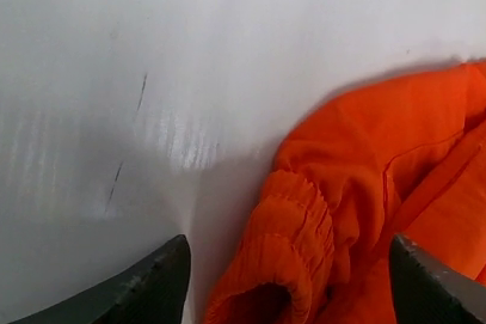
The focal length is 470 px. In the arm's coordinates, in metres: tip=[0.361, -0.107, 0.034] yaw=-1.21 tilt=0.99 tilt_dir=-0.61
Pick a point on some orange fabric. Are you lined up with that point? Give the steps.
Orange fabric: at (423, 156)
Going straight down, the gripper lands at: (285, 242)
Error right in the image ≈ 0.146 m
Error up in the image ≈ -0.013 m, after correcting for the viewing angle (in raw pixels, the point is above the landing spot)
Image right, in the arm's axes = (cos(yaw), sin(yaw)) = (cos(-1.21), sin(-1.21)) = (0.353, -0.936)
Image up, in the arm's axes = (-sin(yaw), cos(yaw)) = (0.936, 0.353)
Move = error right × image right + error up × image up = 0.146 × (0.353, -0.936) + (-0.013) × (0.936, 0.353) = (0.039, -0.141) m
Goal = tip + move = (0.361, -0.107) + (0.039, -0.141) = (0.400, -0.248) m
Length of the move = √(0.039² + (-0.141)²) = 0.146 m
Lined up (within 0.02 m)? 0.146 ≥ 0.02, so no
